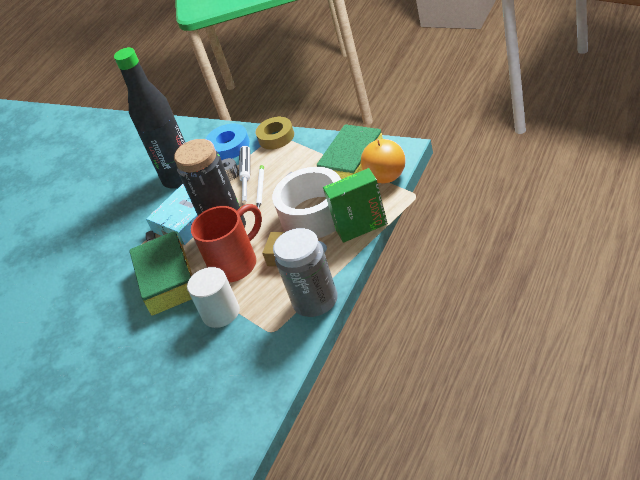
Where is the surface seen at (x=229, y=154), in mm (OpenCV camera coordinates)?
(-144, -136, 1397)

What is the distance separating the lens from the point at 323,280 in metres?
1.084

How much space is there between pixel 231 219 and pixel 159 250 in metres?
0.113

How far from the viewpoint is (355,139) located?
132.2cm

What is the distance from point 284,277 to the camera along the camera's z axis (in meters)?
1.077

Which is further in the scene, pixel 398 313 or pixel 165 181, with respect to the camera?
pixel 398 313

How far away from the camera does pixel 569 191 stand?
2.124 meters

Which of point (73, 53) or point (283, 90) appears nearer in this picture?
point (283, 90)

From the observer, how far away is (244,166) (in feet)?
4.439

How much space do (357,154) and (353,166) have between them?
0.027 meters

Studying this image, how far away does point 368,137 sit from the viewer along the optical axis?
4.324ft

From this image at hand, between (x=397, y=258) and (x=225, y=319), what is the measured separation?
101.0 cm

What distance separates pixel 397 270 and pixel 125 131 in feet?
2.604

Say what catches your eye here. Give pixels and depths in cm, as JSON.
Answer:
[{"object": "bottle", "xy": [151, 118], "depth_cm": 129.1}, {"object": "screwdriver", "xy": [244, 169], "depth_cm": 134.8}]

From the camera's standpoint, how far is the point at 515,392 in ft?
5.773

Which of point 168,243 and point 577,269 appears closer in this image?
point 168,243

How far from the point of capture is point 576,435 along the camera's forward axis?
1.661 metres

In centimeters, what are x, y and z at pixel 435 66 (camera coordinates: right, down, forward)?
(34.4, -51.7, 262.6)
